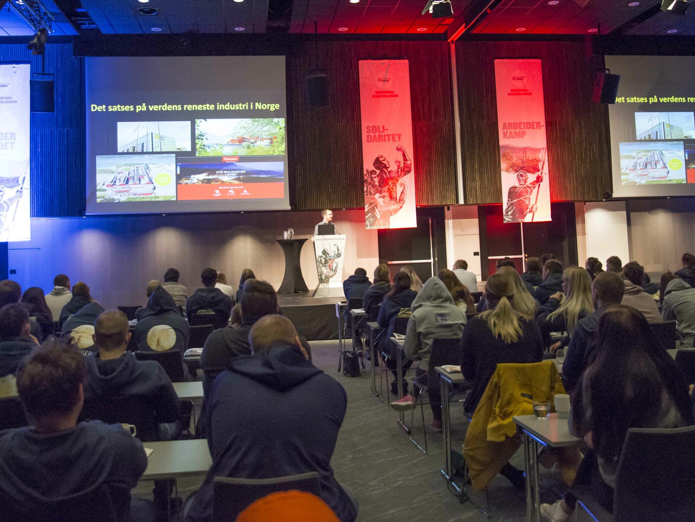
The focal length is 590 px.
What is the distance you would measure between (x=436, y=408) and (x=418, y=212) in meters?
8.23

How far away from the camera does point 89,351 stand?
385 centimetres

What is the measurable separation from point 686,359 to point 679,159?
32.9 ft

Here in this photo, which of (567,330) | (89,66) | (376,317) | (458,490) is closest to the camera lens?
(458,490)

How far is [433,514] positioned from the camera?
10.7ft

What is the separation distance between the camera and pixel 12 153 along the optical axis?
10.8 metres

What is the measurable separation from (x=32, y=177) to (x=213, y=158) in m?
3.38

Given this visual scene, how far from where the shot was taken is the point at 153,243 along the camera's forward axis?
1197cm

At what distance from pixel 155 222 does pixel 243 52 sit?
381 centimetres

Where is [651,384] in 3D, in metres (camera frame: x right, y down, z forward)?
(1.10, 0.44, 2.13)

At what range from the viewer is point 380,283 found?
6.44 metres

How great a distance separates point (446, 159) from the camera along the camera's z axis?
467 inches

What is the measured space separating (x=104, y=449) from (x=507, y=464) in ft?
8.27

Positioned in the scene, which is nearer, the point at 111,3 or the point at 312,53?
the point at 111,3

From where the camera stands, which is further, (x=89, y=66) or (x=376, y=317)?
(x=89, y=66)

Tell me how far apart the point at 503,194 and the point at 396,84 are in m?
3.01

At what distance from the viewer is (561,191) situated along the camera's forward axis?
11.9 metres

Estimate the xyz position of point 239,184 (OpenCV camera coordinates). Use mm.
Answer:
(-2009, -1412, 10961)

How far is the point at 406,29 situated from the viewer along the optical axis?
465 inches

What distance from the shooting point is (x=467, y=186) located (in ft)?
38.7

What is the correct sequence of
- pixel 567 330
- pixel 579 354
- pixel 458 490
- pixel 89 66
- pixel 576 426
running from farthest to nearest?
1. pixel 89 66
2. pixel 567 330
3. pixel 458 490
4. pixel 579 354
5. pixel 576 426

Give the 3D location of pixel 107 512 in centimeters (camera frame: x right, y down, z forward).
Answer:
(-67, 70, 165)

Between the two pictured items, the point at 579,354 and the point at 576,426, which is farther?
the point at 579,354
